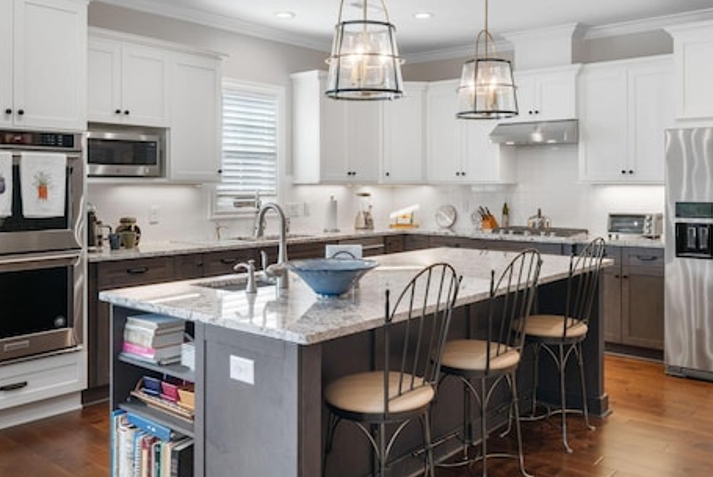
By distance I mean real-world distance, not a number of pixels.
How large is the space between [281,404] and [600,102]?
14.4ft

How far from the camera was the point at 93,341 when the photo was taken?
14.2ft

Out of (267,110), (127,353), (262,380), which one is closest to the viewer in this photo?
(262,380)

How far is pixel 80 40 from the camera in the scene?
13.5ft

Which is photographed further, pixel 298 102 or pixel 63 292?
pixel 298 102

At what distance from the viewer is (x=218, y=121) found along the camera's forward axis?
5.34 metres

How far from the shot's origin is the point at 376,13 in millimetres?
5280

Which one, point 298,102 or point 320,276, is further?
point 298,102

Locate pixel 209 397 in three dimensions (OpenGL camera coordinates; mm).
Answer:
(-529, -571, -2525)

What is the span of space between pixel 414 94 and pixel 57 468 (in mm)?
4653

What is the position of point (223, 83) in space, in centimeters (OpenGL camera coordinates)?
(-111, 129, -574)

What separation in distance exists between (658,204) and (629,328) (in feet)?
3.67

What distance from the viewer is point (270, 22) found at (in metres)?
5.80

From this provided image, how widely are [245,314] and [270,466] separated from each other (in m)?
0.51

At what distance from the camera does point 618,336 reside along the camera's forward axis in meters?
5.36

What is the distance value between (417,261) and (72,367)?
2.14 metres

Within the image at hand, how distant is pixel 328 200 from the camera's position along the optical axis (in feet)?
22.2

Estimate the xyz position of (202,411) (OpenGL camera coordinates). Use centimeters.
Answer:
(-56, -63, -255)

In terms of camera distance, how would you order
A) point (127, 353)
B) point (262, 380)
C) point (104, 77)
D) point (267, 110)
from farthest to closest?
point (267, 110), point (104, 77), point (127, 353), point (262, 380)

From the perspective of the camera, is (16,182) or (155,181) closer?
(16,182)

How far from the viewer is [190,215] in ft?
18.1

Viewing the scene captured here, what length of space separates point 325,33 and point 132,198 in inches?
92.9

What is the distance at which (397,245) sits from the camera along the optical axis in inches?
263
